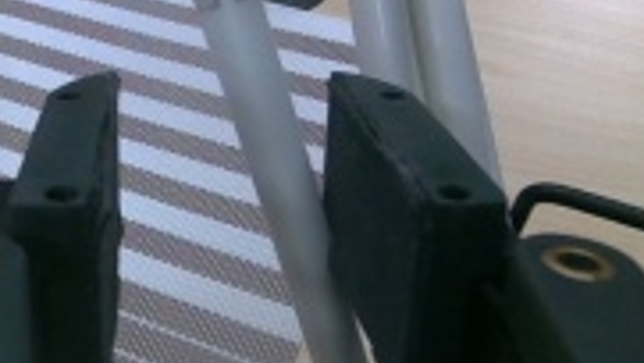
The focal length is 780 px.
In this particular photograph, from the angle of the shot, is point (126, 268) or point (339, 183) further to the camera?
point (126, 268)

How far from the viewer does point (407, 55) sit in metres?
0.099

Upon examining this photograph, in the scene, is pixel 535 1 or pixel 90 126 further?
pixel 535 1

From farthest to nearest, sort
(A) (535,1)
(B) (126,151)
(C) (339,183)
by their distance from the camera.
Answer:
(A) (535,1) → (B) (126,151) → (C) (339,183)

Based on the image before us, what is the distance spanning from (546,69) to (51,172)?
29.1 centimetres

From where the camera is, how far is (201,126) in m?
0.314

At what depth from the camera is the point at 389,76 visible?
0.320 ft

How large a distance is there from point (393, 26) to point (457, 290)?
39 millimetres

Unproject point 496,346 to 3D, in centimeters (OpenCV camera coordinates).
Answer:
(1.5, 1.5, 7.9)

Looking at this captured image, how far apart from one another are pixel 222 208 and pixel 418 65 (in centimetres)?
19.9

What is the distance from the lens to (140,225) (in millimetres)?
286

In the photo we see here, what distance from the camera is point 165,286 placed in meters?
0.274

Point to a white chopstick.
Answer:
(233, 80)

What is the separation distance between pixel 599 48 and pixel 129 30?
0.201 meters

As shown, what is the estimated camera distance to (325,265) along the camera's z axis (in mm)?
102

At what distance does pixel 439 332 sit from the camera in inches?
3.18

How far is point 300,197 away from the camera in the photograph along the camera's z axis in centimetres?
9.7

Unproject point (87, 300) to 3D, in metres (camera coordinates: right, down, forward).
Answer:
(-0.024, 0.013, 0.079)
